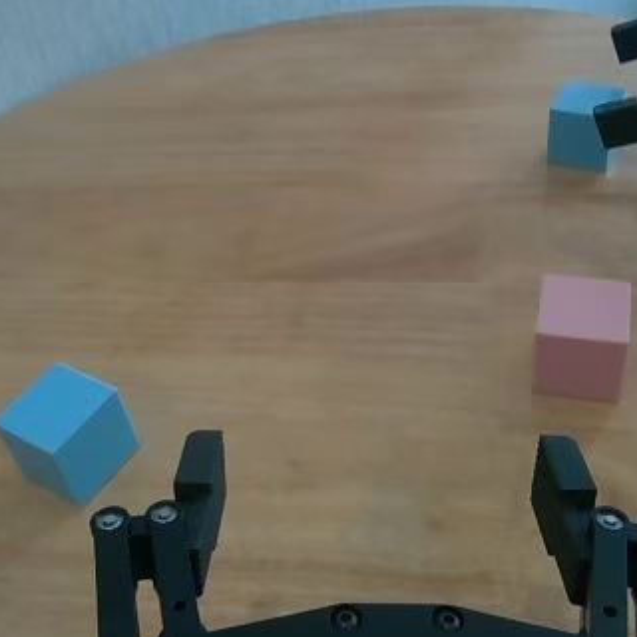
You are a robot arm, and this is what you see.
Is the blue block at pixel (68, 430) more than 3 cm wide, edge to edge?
yes

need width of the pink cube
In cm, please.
2.9 cm

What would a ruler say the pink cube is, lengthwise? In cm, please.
4.2 cm

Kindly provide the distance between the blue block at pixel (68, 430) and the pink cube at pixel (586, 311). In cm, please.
17.5 cm

